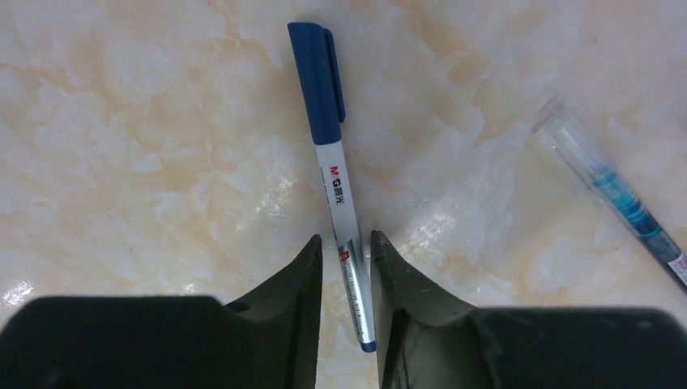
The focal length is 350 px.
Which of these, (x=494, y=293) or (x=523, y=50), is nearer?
(x=523, y=50)

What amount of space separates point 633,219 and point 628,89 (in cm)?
5.1

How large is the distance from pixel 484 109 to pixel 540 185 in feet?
0.135

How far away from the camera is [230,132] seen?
0.137m

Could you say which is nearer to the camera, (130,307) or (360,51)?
(130,307)

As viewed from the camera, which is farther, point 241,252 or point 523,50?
point 241,252

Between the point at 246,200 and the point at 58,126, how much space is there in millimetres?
78

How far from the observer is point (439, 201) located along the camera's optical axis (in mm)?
146

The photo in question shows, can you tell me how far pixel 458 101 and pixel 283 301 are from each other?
99 mm

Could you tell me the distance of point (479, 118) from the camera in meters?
0.135

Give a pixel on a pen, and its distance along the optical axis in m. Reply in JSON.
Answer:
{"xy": [341, 187], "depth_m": 0.133}

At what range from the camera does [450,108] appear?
13.4cm

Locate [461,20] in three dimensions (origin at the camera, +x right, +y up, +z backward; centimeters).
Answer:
(4.0, 6.2, -12.3)

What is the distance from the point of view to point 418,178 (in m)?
0.143

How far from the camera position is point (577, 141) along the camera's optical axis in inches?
5.41

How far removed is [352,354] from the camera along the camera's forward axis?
0.174 m

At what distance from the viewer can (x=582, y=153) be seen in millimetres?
138

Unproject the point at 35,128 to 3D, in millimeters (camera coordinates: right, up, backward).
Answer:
(-124, 26, -136)
